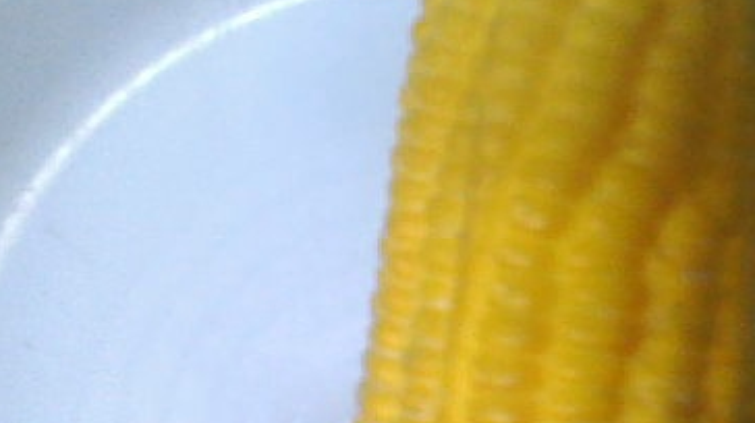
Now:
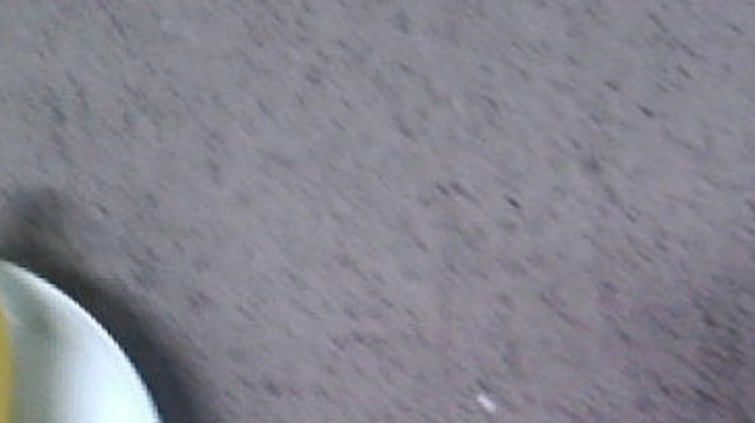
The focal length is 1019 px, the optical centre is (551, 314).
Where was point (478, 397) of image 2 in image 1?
out of view
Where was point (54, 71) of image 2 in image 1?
out of view
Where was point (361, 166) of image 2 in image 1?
out of view
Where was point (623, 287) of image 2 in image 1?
out of view
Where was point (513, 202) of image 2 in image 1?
out of view
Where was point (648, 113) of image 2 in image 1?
out of view
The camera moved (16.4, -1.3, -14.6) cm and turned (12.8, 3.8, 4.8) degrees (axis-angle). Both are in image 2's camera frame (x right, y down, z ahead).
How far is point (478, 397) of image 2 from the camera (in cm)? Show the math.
Match in image 1: out of view, so can't triangulate
Depth: about 29.2 cm
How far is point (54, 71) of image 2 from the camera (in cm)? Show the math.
Match in image 1: out of view, so can't triangulate
Depth: about 33.1 cm
